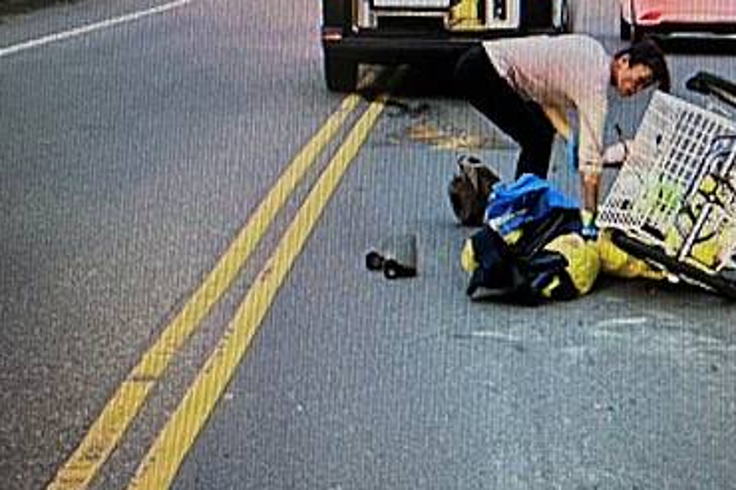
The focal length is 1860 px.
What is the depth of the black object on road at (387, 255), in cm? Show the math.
Edges: (364, 257), (417, 257)
Physical size ≈ 23.7 cm
Apparent size = 417 - 364 = 53 px
Depth = focal length · physical size / apparent size = 1860 · 23.7 / 53 = 831.7 cm
